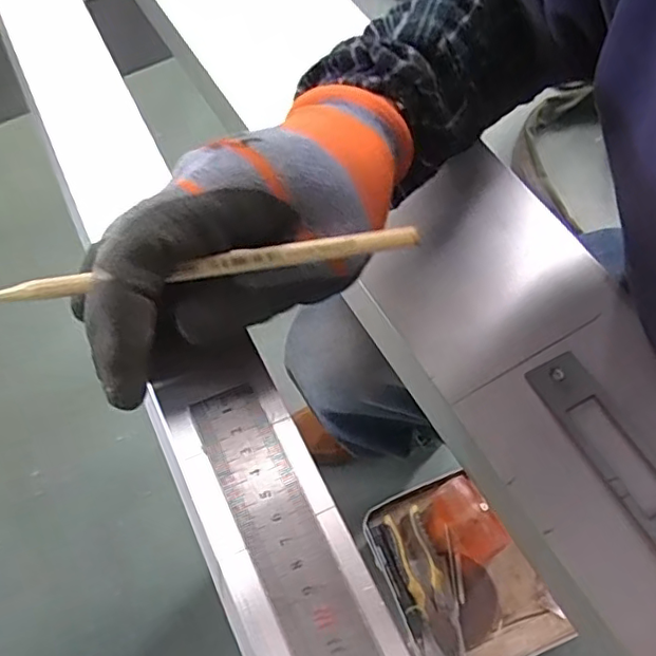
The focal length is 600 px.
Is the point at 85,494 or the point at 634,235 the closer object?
the point at 634,235

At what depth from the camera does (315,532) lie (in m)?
0.281

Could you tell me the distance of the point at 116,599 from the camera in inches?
33.33

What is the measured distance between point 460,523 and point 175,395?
23.96 inches

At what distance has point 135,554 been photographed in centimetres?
87.7

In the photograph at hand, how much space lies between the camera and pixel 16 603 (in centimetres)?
84.4

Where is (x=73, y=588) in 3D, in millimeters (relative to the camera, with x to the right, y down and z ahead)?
(-358, 367, 853)

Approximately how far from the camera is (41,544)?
0.882m

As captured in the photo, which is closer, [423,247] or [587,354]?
[587,354]

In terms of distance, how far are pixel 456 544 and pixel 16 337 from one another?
0.827 meters

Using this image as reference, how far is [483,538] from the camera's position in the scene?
0.753 m

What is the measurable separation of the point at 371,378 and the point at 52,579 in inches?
25.49

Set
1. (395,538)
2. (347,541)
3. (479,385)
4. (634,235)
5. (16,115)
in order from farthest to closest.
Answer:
(395,538) → (16,115) → (479,385) → (634,235) → (347,541)

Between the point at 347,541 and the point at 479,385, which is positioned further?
the point at 479,385

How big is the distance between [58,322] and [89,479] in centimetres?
32.7

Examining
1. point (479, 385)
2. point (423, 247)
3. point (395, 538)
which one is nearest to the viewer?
point (479, 385)

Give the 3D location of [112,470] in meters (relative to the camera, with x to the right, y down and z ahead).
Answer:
(-0.333, 0.221, 0.940)

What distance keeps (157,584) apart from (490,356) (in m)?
0.674

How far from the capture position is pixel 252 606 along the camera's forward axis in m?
0.239

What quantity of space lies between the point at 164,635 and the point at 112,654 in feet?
0.235

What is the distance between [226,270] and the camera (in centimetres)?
23.0

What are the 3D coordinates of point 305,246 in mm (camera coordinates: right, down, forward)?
(-8, -31, 231)

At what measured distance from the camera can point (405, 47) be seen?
0.292m
